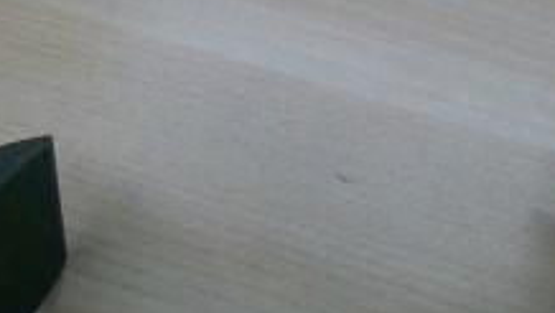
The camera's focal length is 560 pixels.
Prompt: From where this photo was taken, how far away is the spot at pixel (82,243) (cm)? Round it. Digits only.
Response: 8

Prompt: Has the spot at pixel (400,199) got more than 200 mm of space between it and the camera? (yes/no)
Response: no

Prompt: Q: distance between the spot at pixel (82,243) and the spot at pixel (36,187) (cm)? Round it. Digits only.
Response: 2

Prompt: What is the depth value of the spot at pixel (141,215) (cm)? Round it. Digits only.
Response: 8

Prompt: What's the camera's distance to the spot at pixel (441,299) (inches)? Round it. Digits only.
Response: 3

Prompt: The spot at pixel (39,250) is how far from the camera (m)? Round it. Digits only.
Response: 0.06

